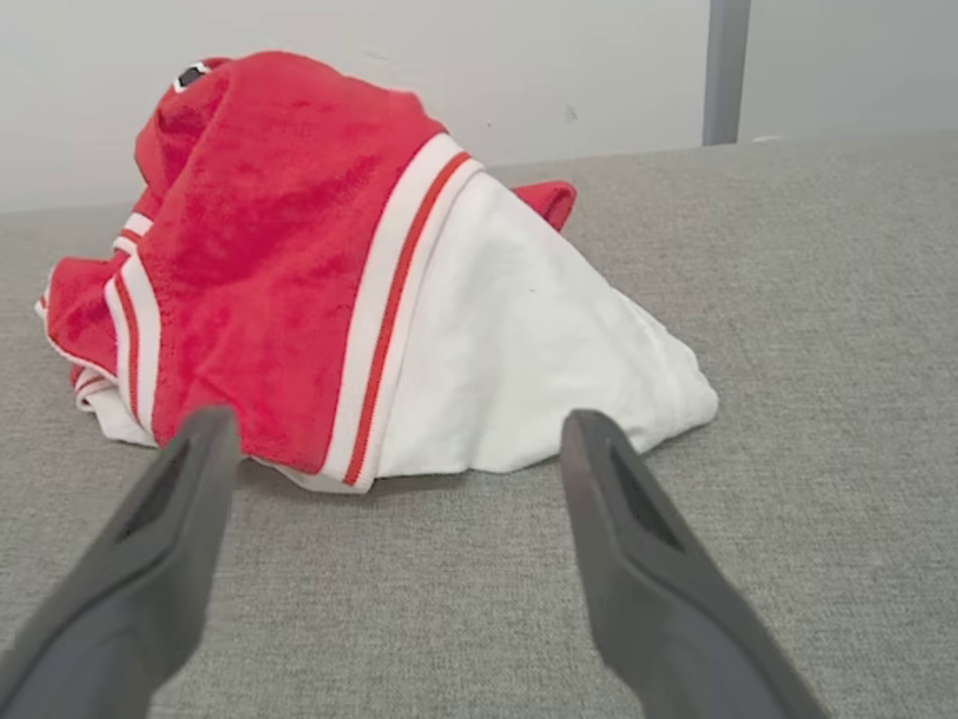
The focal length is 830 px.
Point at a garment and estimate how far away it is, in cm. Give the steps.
Pixel: (341, 291)
Edge pixels: (344, 490), (435, 121)
Span in the image = √((435 - 344)² + (490 - 121)²) = 380 px
Physical span ≈ 11.7 cm
Depth = focal length × physical span / span in the image = 830 × 11.7 / 380 = 25.6 cm
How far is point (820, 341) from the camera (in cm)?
27.9
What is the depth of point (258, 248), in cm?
25.6
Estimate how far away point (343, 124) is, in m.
0.26
